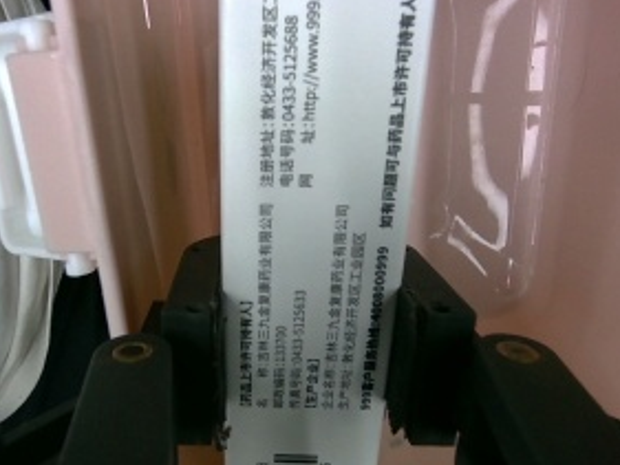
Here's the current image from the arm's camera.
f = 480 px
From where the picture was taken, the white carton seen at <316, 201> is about 0.075 m away.
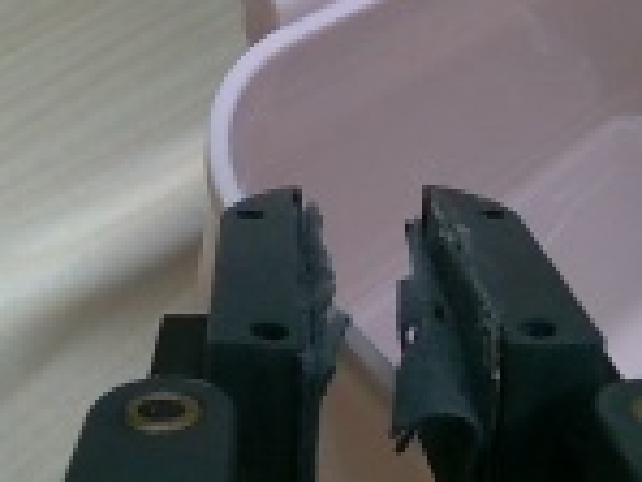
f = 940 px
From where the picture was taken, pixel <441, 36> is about 0.165 m away.
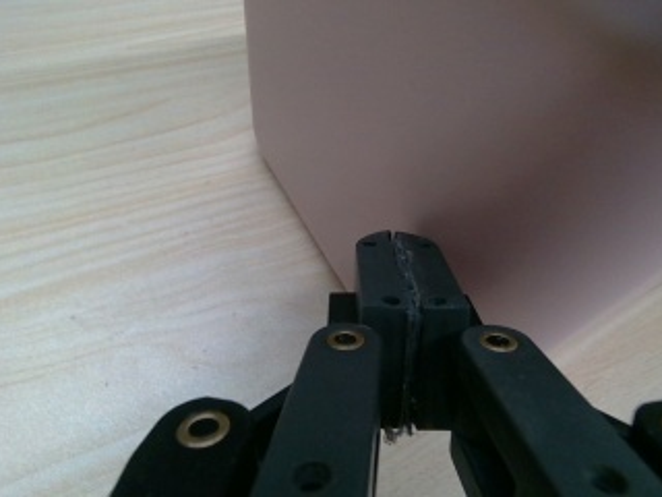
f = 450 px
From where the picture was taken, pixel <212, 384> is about 0.143 m away.
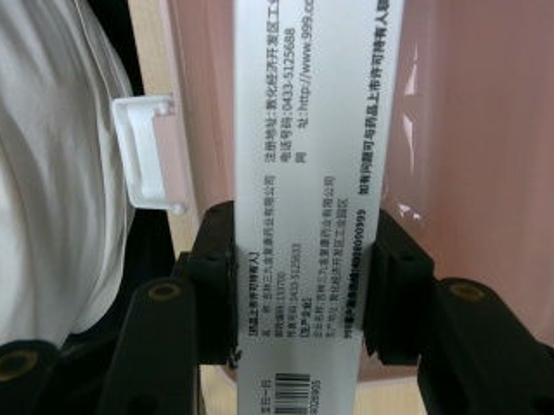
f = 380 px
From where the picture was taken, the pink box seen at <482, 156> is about 0.210 m away.
